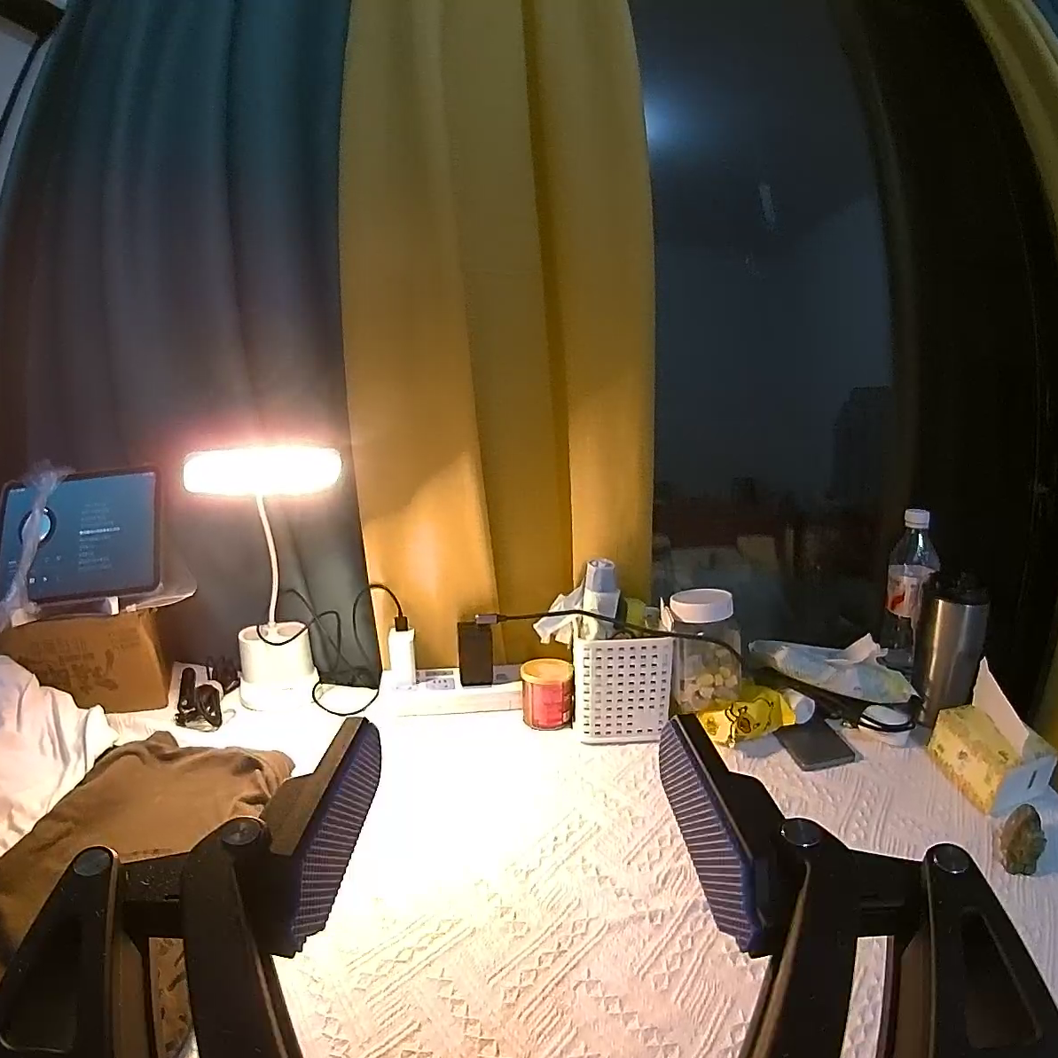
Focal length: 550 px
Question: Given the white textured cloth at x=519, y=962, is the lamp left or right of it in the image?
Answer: left

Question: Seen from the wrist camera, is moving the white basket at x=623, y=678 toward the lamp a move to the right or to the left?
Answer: left

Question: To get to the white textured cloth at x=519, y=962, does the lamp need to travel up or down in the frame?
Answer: down

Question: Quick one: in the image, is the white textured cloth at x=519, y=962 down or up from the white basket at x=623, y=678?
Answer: down

